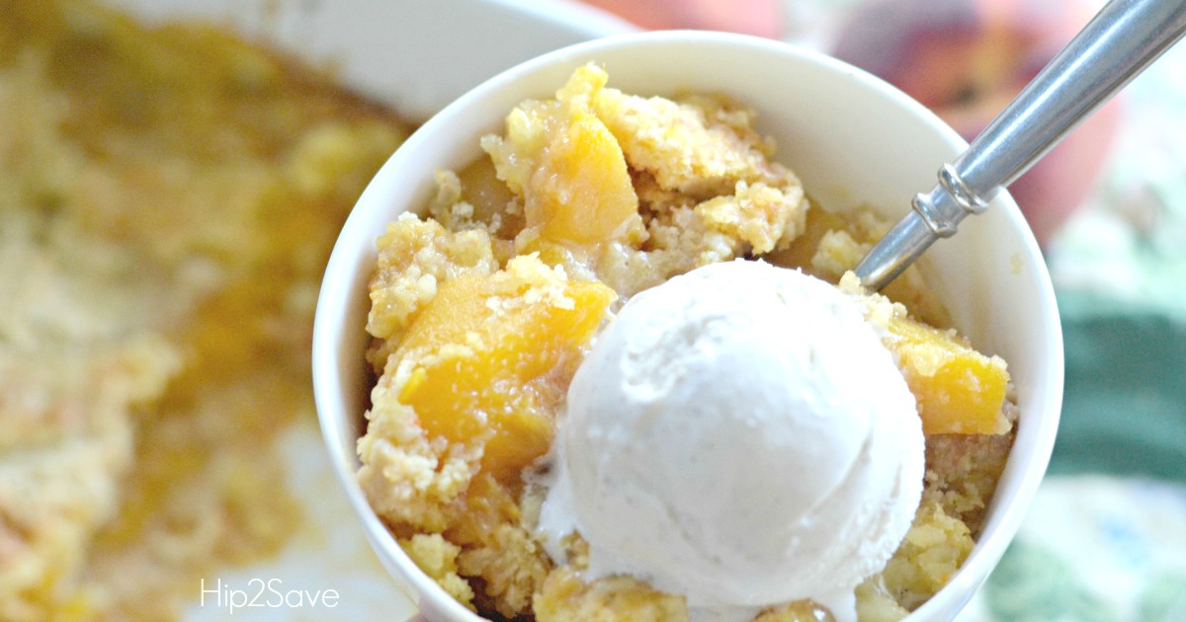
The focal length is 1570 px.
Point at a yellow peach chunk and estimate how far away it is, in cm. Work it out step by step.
Location: (499, 357)
Opposite edges: (443, 436), (561, 272)
Size in the image = √((561 − 443)² + (436 − 272)²) = 202 px
True size ≈ 3.1 cm
Distance = focal length × true size / size in the image = 1570 × 3.1 / 202 = 24.1 cm
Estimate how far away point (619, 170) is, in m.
0.254
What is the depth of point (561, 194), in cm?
25.3
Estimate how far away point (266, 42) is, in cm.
34.4
